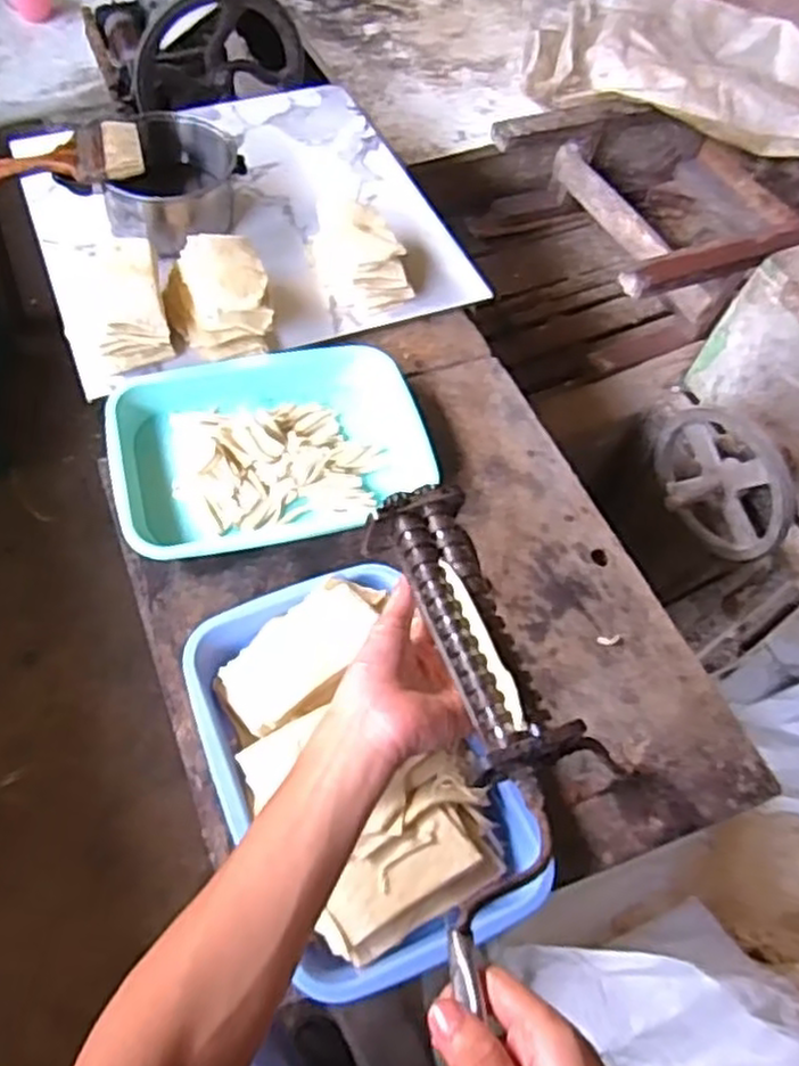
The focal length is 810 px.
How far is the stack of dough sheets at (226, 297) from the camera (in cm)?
90.5
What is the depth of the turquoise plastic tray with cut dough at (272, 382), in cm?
85.4
